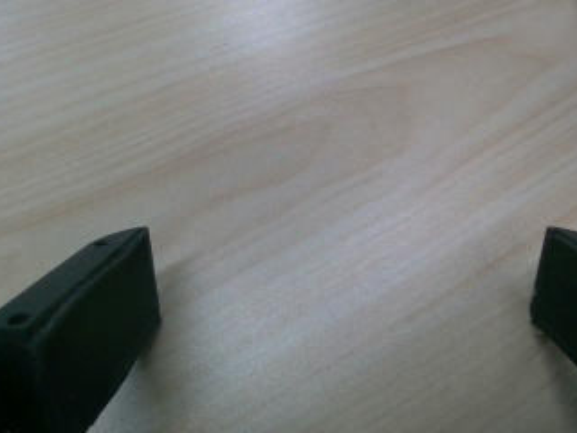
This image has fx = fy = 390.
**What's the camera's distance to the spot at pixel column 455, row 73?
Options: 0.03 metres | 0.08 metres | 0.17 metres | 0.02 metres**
0.17 metres

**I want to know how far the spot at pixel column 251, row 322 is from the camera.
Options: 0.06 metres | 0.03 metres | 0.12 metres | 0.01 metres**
0.12 metres

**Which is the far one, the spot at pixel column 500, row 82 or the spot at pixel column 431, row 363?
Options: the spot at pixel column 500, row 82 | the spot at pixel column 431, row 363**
the spot at pixel column 500, row 82

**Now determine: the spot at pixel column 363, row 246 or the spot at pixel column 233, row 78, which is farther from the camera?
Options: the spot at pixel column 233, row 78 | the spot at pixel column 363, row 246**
the spot at pixel column 233, row 78

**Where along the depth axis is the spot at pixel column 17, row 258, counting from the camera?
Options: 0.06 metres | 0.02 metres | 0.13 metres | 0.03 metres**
0.13 metres

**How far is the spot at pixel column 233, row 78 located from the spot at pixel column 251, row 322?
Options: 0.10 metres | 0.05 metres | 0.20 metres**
0.10 metres

